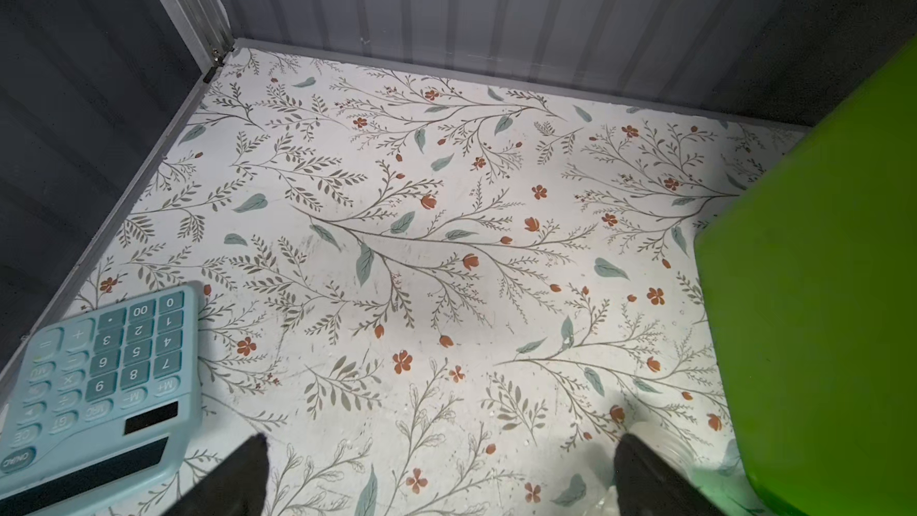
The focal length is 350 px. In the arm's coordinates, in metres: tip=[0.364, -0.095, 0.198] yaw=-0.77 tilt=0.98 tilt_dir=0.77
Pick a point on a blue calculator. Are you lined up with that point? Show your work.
Blue calculator: pixel (102, 419)
Where the gripper would land if lowered vertically: (426, 464)
Gap right in the picture ~ -0.222 m
Gap up in the picture ~ 0.027 m
Picture right, in the arm's axes = (cos(yaw), sin(yaw)) = (cos(-0.77), sin(-0.77)) = (0.718, -0.696)
Picture up, in the arm's axes = (-sin(yaw), cos(yaw)) = (0.696, 0.718)
Move = gap right * picture right + gap up * picture up = -0.222 * (0.718, -0.696) + 0.027 * (0.696, 0.718) = (-0.141, 0.174) m
Goal = tip + move = (0.364, -0.095) + (-0.141, 0.174) = (0.223, 0.079) m
Length of the move = sqrt((-0.141)**2 + 0.174**2) = 0.224 m
Lined up (within 0.02 m)? 0.224 >= 0.02, so no
